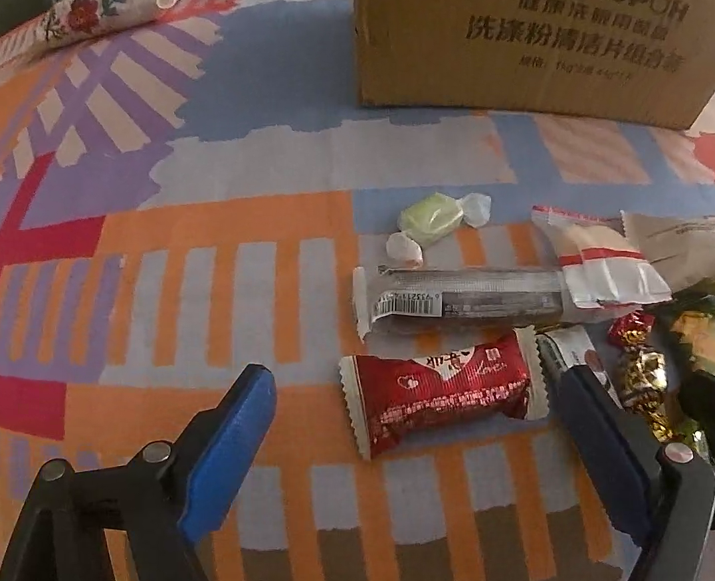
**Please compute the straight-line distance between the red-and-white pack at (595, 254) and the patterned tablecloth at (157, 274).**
Roughly 7.0 inches

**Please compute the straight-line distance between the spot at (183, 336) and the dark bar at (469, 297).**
Roughly 4.2 inches

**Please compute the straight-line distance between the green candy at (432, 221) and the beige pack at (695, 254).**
Roughly 4.6 inches

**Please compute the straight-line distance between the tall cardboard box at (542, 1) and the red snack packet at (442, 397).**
Roughly 6.9 inches

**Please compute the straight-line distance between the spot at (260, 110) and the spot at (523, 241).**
Roughly 6.2 inches

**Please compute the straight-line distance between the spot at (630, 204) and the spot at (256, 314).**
Roughly 7.3 inches

